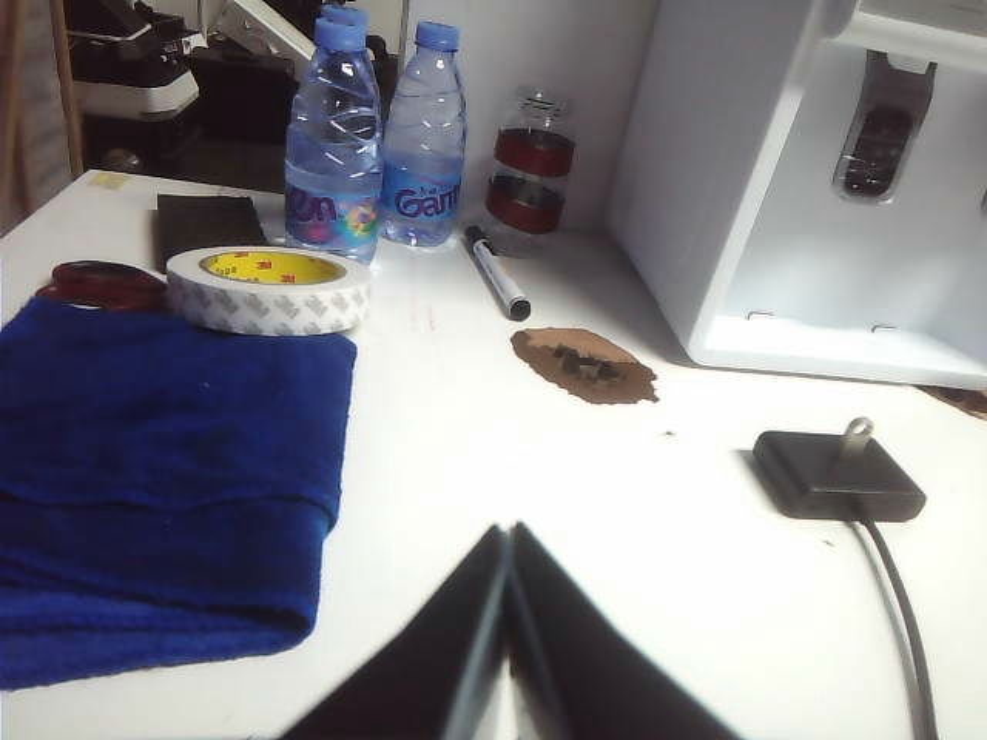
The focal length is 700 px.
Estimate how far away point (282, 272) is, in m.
0.44
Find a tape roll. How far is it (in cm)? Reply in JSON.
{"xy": [272, 292], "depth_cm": 38.3}
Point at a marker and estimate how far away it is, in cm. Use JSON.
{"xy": [515, 304], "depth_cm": 50.2}
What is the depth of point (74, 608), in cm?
22.5
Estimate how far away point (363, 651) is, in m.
0.26
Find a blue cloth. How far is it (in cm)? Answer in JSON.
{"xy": [173, 447], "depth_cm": 28.6}
